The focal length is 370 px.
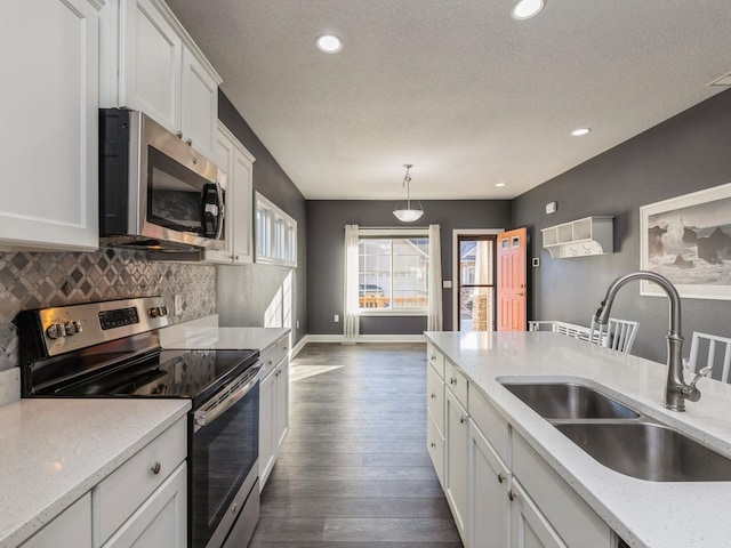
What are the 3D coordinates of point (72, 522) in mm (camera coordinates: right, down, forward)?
(-577, 490, 719)

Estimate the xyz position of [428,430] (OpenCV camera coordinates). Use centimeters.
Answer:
(42, 105, 245)

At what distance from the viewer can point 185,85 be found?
1.66m

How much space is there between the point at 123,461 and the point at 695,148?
4091 millimetres

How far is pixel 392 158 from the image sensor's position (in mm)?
4191

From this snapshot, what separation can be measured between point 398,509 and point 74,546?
1680 millimetres

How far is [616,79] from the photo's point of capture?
252 cm

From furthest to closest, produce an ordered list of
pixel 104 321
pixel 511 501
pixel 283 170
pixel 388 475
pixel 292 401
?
pixel 283 170, pixel 292 401, pixel 388 475, pixel 104 321, pixel 511 501

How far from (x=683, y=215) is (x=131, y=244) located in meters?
3.91

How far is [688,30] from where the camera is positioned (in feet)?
6.57

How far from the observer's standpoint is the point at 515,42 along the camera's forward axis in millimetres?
2100

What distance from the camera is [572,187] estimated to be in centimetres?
467

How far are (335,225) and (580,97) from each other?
449cm

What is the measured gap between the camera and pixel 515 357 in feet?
6.01

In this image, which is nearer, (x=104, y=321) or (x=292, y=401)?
(x=104, y=321)

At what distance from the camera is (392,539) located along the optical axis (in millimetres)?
1802

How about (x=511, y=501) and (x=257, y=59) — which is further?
(x=257, y=59)

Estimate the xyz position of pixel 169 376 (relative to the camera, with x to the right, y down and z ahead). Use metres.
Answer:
(-0.78, 0.41, 1.46)

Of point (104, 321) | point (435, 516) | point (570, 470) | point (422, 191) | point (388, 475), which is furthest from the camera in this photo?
point (422, 191)

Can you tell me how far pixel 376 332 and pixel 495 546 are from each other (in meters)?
5.48

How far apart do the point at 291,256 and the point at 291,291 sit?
0.55 metres

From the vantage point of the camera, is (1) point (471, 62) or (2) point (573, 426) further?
(1) point (471, 62)

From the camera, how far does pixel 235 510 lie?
1.53m
